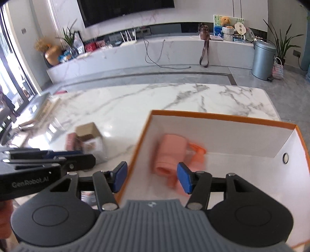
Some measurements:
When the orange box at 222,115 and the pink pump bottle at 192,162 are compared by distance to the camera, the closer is the orange box.
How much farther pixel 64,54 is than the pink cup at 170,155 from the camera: 1512mm.
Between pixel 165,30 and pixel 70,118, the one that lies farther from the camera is pixel 165,30.
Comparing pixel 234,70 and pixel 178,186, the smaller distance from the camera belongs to pixel 178,186.
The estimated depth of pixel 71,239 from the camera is 32mm.
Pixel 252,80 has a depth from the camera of 1196mm.
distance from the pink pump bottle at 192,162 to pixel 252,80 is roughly 1459mm
